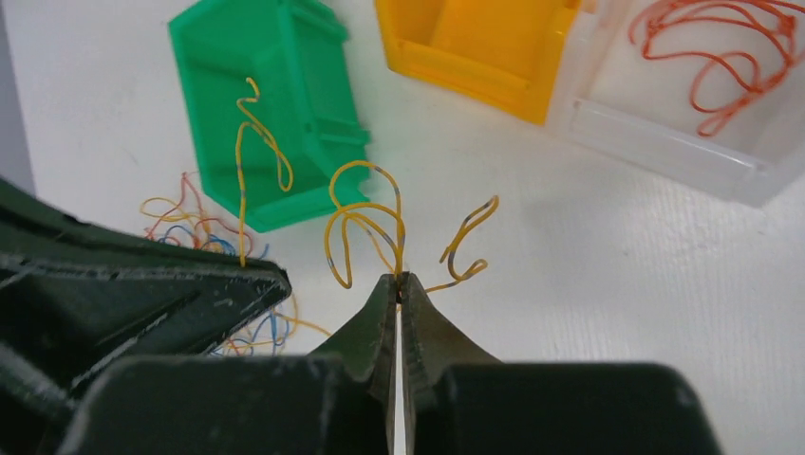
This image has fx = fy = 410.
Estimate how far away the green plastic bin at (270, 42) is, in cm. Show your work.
Physical size ≈ 12.9 cm
Opposite edges: (191, 124), (350, 91)
Size in pixels = √((350 − 191)² + (124 − 91)²) = 162 px
Distance = focal length × physical size / size in pixels = 410 × 12.9 / 162 = 32.6 cm
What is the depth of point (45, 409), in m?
0.134
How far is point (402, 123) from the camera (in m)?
0.331
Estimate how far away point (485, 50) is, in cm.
29.4
